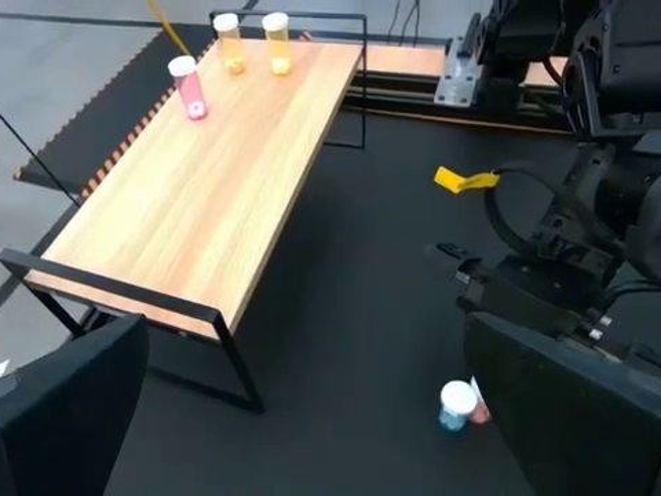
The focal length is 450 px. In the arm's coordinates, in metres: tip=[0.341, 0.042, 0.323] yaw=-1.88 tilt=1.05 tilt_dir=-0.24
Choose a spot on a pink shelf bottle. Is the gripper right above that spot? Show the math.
Pink shelf bottle: pixel (189, 84)
Spot straight below the gripper: below the image
Gap right in the image ≈ -0.113 m
Gap up in the image ≈ 0.368 m
Image right, in the arm's axes = (cos(yaw), sin(yaw)) = (cos(-1.88), sin(-1.88)) = (-0.304, -0.953)
Image up, in the arm's axes = (-sin(yaw), cos(yaw)) = (0.953, -0.304)
Move = gap right × image right + gap up × image up = -0.113 × (-0.304, -0.953) + 0.368 × (0.953, -0.304) = (0.385, -0.004) m
Target = tip + move = (0.341, 0.042) + (0.385, -0.004) = (0.726, 0.038) m
Distance to move = √(0.385² + (-0.004)²) = 0.385 m
Lined up (within 0.02 m)? 0.385 ≥ 0.02, so no
